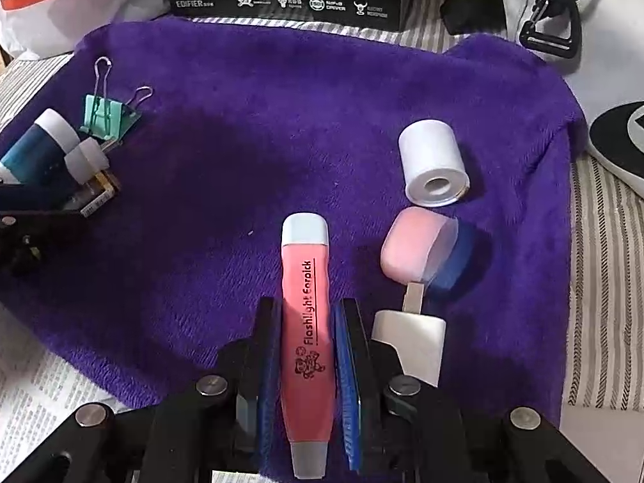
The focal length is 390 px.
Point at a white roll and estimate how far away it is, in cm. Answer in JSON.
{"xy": [433, 162], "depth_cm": 16.3}
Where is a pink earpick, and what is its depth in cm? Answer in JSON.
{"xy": [308, 338], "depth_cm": 11.2}
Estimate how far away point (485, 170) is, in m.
0.188
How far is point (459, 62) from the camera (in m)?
0.192
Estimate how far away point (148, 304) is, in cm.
16.7
